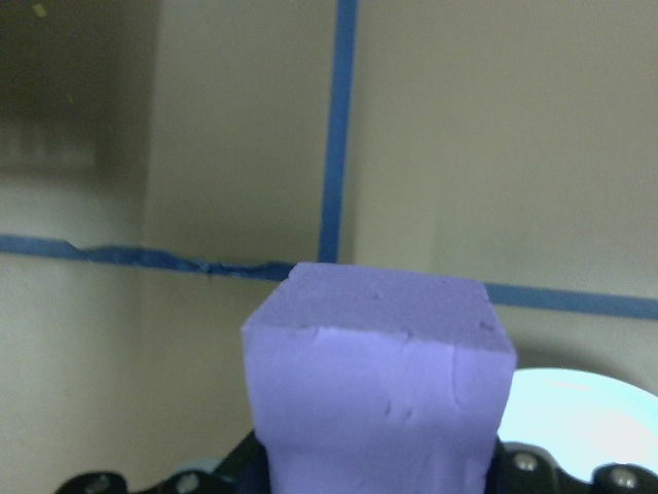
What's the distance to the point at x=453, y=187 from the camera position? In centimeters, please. 23.0 cm
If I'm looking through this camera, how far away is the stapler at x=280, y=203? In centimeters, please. I can't tell, because I don't see any stapler.
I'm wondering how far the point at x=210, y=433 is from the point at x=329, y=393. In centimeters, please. 15.9 cm
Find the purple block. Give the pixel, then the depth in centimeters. x=379, y=381, 11.1 cm
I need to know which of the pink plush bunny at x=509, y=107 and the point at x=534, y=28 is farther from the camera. I don't see a pink plush bunny.
